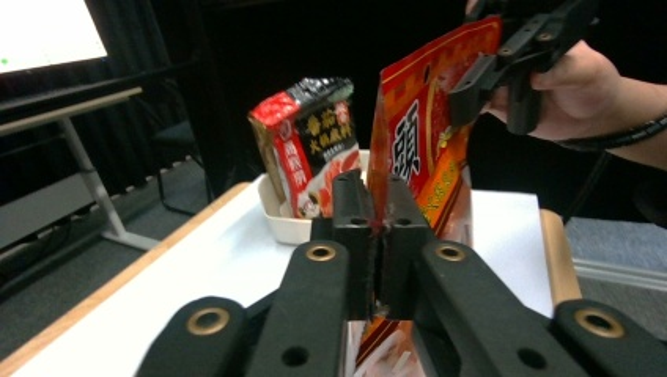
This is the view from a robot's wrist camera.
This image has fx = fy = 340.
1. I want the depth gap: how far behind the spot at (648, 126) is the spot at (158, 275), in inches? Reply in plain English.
From the viewpoint, the spot at (158, 275) is farther than the spot at (648, 126) by approximately 7.6 in.
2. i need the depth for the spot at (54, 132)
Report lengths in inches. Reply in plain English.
The z-distance from the camera to the spot at (54, 132) is 65.9 in.
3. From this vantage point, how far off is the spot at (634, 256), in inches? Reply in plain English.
From the viewpoint of this photo, the spot at (634, 256) is 51.6 in away.
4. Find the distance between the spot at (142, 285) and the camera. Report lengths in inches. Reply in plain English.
From the lens, the spot at (142, 285) is about 17.7 in away.
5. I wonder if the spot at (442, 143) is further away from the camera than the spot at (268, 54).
no
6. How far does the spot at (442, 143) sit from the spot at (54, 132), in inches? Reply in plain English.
The real-world distance between the spot at (54, 132) and the spot at (442, 143) is approximately 82.3 in.
